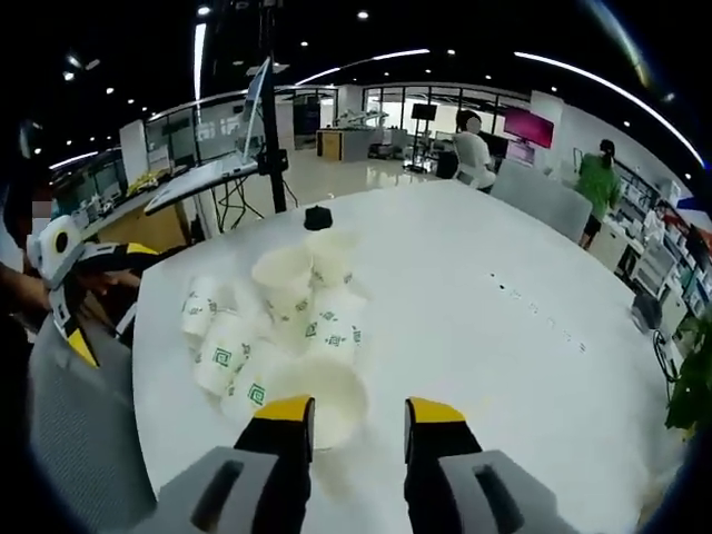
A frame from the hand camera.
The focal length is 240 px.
how far apart point [525, 116] and point [213, 181]
I need it in m. Just the number. Answer: 2.915
What's the camera's distance to point [213, 181]? I need it in m. Just the number. Answer: 0.387
Camera distance of point [444, 422]? I need it in m. Just the number. Answer: 0.080
Say which is nearer to the lens: point [525, 116] or point [208, 290]. Answer: point [208, 290]
I'm wondering how far point [304, 128] is from point [208, 290]. I need it in m. Just the number. Answer: 5.716
Which is more close to camera, point [277, 372] or point [304, 128]? Answer: point [277, 372]
Does point [406, 115] sit beyond the 3 m mark from the camera? Reply YES or NO. Answer: YES
